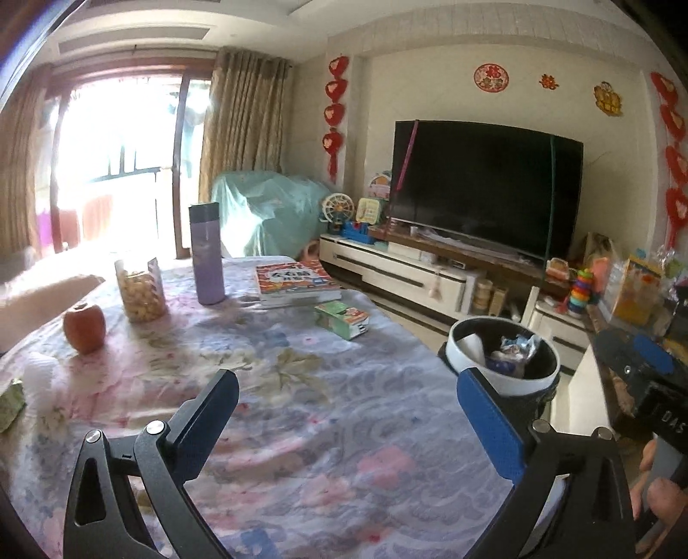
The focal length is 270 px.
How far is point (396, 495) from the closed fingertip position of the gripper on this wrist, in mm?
140

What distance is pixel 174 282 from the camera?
1.723 ft

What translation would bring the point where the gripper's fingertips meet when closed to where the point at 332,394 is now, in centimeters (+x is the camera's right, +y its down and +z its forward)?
(-1.7, 7.3, 15.0)

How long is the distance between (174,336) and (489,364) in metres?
0.474

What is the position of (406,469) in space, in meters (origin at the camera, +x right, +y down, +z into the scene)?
(0.051, 0.153, 0.196)

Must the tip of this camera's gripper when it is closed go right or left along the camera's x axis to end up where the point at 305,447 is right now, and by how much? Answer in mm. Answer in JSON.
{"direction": "left", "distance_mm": 38}

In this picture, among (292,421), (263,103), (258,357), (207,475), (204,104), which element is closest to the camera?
(207,475)

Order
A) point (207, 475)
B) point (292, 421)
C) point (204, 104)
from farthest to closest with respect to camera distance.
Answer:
point (204, 104) > point (292, 421) > point (207, 475)

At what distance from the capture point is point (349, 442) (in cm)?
22.2

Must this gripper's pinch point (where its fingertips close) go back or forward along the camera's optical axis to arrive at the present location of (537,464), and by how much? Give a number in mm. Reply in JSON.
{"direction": "back", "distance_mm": 86}

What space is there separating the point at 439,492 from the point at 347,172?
2090 mm

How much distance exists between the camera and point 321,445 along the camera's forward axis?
21.6cm

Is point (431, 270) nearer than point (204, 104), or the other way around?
point (431, 270)

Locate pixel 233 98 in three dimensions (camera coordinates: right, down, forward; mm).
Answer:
(-1028, -1775, 1721)

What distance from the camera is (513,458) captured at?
2.20 inches

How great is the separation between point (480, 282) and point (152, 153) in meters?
3.704

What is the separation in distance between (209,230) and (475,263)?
3.919 feet

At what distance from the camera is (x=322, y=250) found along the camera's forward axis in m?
1.900

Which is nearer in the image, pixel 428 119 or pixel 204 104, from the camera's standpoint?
pixel 428 119

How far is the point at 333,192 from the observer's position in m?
2.024

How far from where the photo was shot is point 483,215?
127.0 centimetres

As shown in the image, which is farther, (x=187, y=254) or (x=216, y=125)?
(x=187, y=254)

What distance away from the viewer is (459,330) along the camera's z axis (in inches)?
16.04

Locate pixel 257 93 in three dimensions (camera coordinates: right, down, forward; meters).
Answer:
(-0.857, -1.913, 1.861)

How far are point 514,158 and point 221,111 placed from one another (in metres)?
2.266

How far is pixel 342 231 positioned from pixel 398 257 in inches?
21.45

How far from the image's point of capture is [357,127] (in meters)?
1.801
